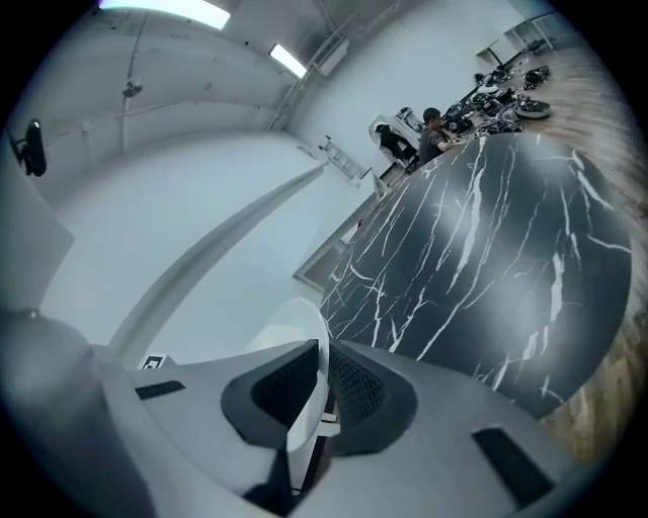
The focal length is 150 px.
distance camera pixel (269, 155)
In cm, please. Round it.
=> 203
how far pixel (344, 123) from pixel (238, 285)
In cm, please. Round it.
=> 408
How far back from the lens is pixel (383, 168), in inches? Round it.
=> 134
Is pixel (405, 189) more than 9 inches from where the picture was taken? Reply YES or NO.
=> YES
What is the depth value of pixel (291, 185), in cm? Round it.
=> 213
